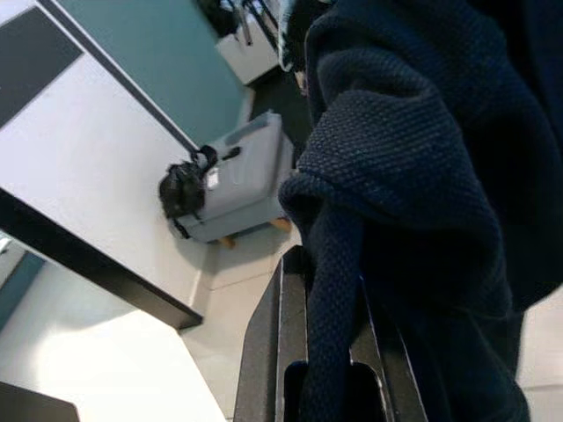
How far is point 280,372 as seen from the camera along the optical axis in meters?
0.061

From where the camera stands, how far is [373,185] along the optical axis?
0.066 meters

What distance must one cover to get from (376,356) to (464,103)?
0.207ft

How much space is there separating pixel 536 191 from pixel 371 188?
4.8 cm

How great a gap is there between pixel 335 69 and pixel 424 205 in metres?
0.041

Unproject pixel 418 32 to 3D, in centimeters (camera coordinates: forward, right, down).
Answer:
(8.1, 3.1, -4.0)

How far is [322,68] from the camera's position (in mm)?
90

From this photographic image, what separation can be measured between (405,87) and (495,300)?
5.3cm

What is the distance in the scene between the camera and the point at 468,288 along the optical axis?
81 mm

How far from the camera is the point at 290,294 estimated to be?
2.95 inches

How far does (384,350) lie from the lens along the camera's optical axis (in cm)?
6.4

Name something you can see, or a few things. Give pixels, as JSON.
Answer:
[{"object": "grey storage box", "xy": [238, 180]}]

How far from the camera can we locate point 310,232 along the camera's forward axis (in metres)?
0.081

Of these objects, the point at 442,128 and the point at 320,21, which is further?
the point at 320,21

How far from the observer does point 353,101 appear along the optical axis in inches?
2.93

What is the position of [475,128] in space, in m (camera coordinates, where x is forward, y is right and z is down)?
(0.080, 0.043, -0.018)

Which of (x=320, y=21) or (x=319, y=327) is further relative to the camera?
(x=320, y=21)
